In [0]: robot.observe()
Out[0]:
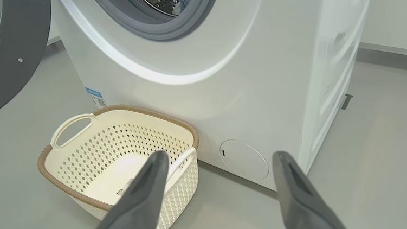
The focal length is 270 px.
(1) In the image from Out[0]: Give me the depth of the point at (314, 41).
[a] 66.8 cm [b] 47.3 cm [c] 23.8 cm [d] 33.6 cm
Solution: d
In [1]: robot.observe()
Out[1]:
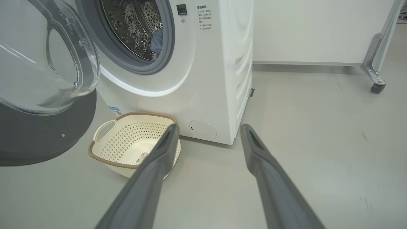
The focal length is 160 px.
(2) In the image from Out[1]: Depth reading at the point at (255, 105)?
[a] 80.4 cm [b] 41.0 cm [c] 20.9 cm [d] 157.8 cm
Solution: a
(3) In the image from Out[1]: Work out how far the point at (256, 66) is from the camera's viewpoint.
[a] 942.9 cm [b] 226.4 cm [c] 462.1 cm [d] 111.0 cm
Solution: d
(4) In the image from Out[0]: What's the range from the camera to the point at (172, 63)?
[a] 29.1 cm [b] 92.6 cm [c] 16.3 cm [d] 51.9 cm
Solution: d
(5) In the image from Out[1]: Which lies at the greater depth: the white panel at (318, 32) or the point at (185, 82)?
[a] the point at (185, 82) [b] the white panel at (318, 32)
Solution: b
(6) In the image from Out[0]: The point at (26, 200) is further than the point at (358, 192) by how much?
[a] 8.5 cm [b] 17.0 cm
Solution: a
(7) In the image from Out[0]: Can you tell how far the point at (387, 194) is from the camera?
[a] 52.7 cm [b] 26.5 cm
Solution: a
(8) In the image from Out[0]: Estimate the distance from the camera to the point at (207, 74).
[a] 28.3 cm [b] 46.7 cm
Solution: b
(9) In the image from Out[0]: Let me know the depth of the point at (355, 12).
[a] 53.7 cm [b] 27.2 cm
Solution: a
